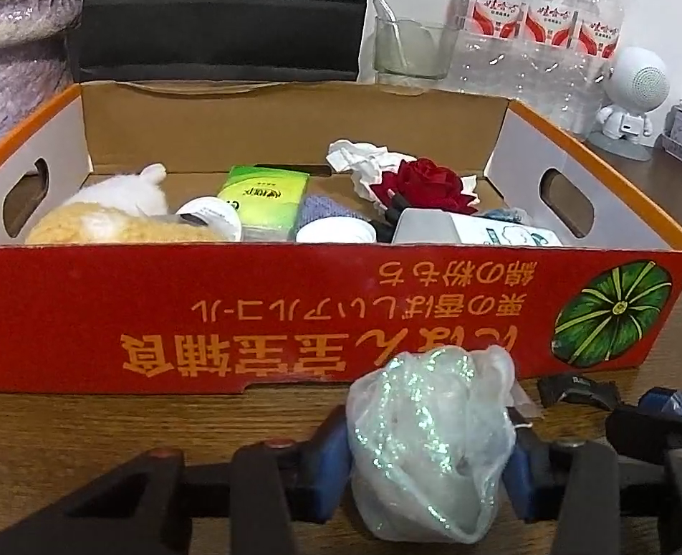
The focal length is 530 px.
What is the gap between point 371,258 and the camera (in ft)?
0.577

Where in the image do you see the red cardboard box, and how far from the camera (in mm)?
[301,309], 185 mm

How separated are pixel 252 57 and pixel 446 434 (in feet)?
1.334

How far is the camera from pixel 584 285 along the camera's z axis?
0.197 meters

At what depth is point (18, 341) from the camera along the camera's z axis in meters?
0.177

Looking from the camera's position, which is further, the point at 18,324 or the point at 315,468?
the point at 18,324

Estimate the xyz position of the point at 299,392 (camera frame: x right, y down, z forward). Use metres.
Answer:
(-0.017, 0.045, 0.210)

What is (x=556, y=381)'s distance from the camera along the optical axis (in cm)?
22.1

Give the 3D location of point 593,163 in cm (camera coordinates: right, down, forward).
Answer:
(14.6, -6.8, 28.4)

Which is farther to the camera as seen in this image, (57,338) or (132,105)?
(132,105)

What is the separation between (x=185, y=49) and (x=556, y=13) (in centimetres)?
37.6

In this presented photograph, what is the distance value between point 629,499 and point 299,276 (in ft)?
0.397

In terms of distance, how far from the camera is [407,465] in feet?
0.408

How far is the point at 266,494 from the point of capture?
8.3 cm

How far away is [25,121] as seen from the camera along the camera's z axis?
10.31 inches

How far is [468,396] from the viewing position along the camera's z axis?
12.9 centimetres

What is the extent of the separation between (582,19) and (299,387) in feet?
1.694

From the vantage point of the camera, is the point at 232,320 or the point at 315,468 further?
the point at 232,320

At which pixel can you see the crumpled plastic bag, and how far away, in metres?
[434, 446], 0.124 metres

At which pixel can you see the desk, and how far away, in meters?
(37, 452), 0.174 meters
